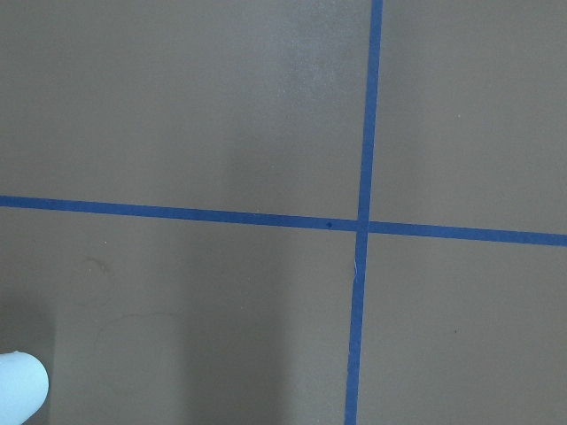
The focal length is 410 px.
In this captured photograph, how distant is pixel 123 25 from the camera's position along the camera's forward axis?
1.270 feet

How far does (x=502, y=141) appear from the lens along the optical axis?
35.9 cm

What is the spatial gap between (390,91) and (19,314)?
39.4 cm

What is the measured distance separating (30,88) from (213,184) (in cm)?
20.1

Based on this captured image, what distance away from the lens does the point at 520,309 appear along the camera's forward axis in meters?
0.348

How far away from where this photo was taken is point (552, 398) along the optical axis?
34.0 centimetres

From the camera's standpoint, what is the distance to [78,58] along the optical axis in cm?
38.7

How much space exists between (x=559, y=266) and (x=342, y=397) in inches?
8.53

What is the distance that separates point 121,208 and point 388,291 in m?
0.250

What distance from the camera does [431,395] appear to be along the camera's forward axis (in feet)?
1.135

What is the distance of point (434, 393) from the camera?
346 mm

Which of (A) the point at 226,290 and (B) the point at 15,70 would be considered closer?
(A) the point at 226,290

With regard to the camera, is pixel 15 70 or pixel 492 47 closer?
pixel 492 47

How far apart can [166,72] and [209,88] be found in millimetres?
43

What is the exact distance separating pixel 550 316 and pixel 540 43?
24.0 cm

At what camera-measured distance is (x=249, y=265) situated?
363 millimetres

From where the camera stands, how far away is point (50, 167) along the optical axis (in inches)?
14.98

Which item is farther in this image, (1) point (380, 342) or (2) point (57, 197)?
(2) point (57, 197)

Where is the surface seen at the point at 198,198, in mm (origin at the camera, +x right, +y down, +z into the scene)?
(-77, -11, 370)

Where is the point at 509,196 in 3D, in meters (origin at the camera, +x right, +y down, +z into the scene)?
(0.197, -0.013, 0.355)

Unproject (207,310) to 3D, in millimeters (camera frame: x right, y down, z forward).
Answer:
(-67, 88, 362)
